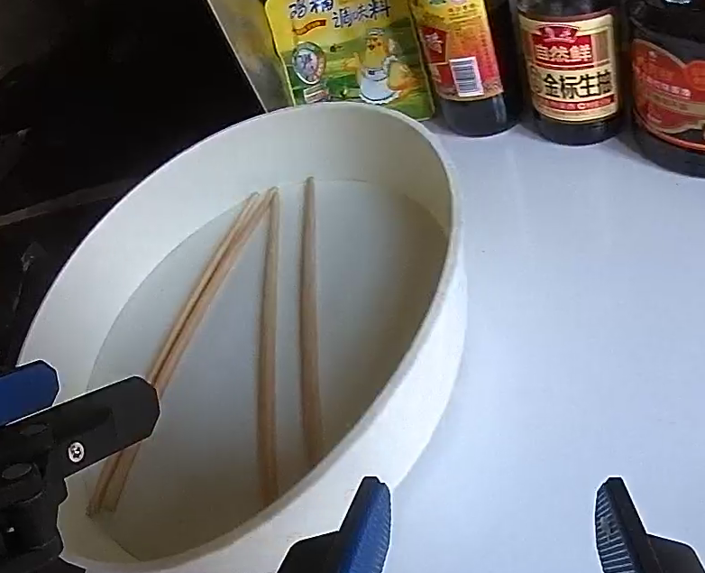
Q: Checking: how far is pixel (476, 283) from pixel (590, 530), in inches?
A: 5.9 inches.
Q: Can you tell how far pixel (340, 474) is from the camera, in inches?
A: 7.0 inches.
Q: Next: pixel (83, 375) or pixel (590, 530), which is closer to the camera?
A: Pixel (590, 530).
Q: If you measured straight from pixel (83, 375) to pixel (608, 86) with a ruler, what would you get, in inches?
A: 15.5 inches.
